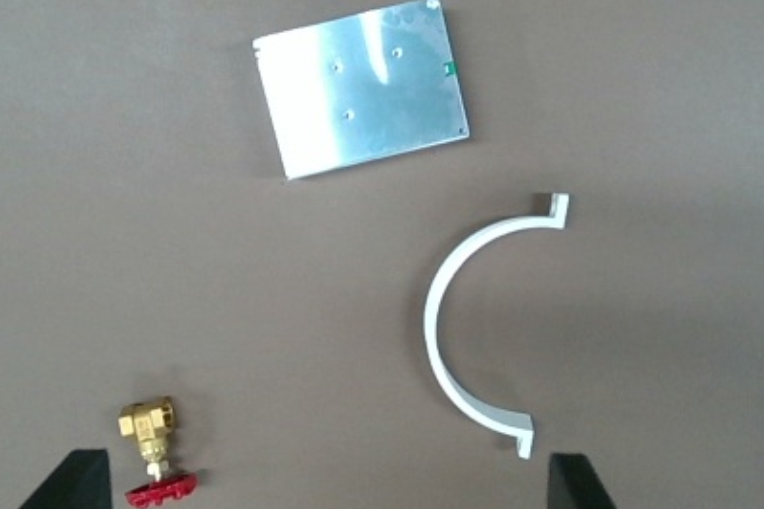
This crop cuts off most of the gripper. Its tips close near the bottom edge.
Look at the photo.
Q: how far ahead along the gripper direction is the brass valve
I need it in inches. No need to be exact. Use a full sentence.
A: Along where the gripper points, the separation between its tips and the brass valve is 15 inches.
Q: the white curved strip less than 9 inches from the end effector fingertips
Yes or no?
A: no
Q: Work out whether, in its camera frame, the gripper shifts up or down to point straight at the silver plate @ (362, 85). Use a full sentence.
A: In the camera picture, the vertical way to aim at the silver plate is up.
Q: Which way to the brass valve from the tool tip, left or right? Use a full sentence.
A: From the hand's current position, the brass valve is to the left.
